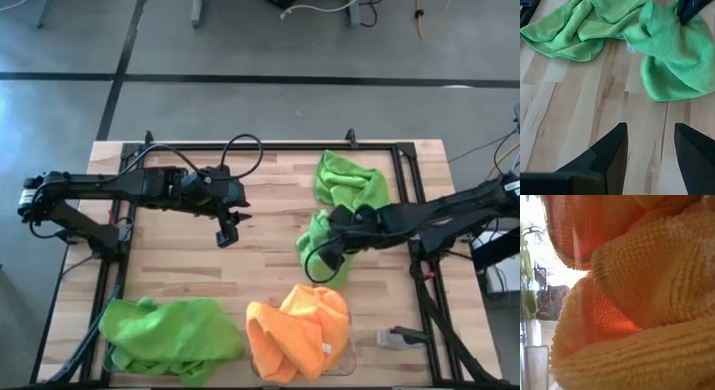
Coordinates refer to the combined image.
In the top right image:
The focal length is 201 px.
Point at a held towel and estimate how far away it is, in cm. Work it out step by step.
Position in the image: (681, 63)
Opposite edges: (644, 5), (699, 96)
Span in the image = √((699 − 644)² + (96 − 5)²) = 106 px
True span ≈ 18.4 cm
Depth = focal length × true span ÷ span in the image = 201 × 18.4 ÷ 106 = 34.9 cm
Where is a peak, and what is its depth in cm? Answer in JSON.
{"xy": [681, 26], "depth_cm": 31.0}
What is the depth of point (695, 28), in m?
0.313
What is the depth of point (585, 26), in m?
0.461
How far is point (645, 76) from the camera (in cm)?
36.7
